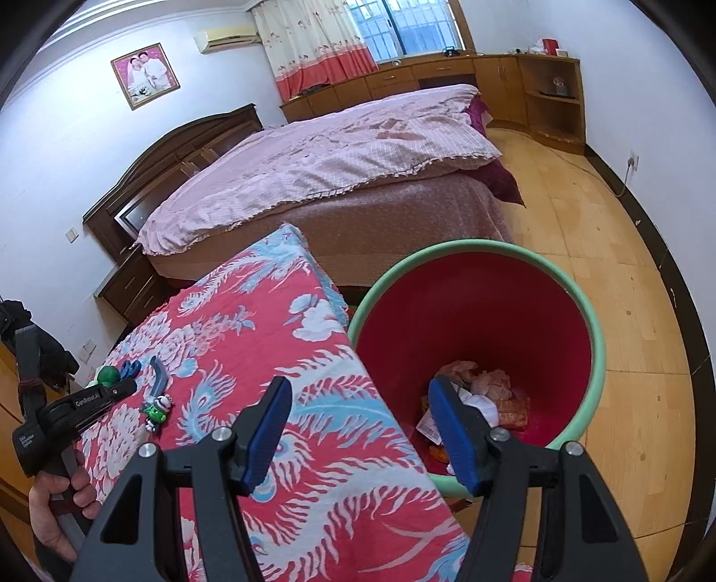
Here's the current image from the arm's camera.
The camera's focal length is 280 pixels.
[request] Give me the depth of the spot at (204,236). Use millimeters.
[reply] 978
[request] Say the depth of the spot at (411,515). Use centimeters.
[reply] 12.0
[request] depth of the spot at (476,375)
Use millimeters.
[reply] 393
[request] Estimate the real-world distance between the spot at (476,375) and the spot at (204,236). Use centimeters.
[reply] 108.9
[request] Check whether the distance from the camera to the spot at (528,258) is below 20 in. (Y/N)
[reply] Y.
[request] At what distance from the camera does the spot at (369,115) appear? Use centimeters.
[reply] 121.3
